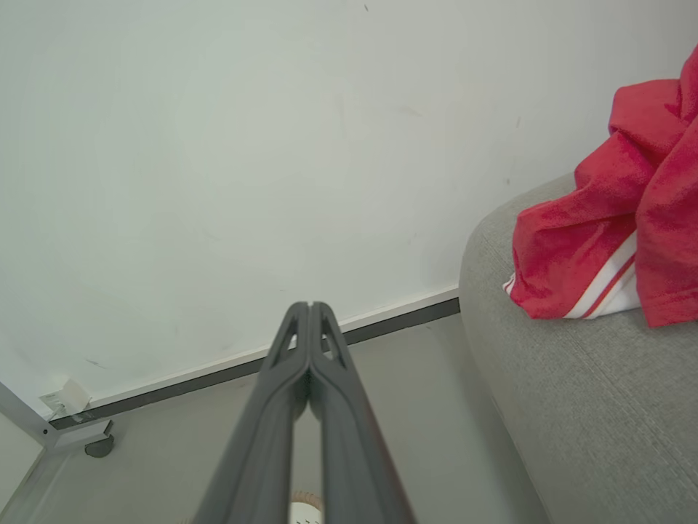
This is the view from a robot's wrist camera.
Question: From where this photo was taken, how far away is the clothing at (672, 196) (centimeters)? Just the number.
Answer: 20.2

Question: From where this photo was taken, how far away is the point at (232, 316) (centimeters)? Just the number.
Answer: 77.3

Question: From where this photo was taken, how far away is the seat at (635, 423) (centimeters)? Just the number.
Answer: 20.9

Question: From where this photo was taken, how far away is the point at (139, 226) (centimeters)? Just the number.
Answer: 66.2

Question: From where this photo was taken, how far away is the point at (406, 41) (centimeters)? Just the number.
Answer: 55.3

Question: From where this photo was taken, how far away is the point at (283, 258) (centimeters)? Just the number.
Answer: 71.3

